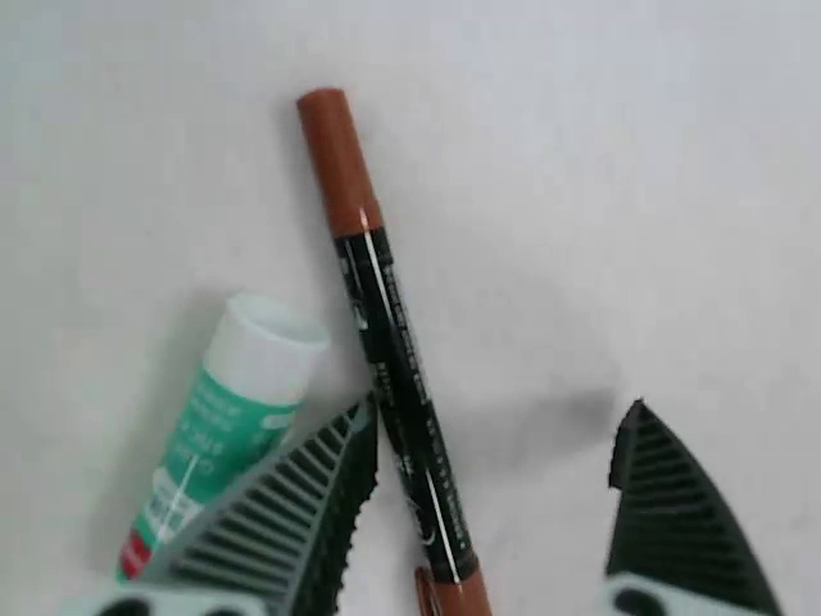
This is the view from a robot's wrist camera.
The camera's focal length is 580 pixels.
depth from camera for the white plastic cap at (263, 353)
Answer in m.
Approx. 0.115 m.
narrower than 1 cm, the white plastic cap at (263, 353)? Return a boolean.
False
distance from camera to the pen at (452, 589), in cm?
Approx. 13.7 cm.
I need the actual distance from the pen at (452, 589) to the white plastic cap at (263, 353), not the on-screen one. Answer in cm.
Approx. 7.2 cm.
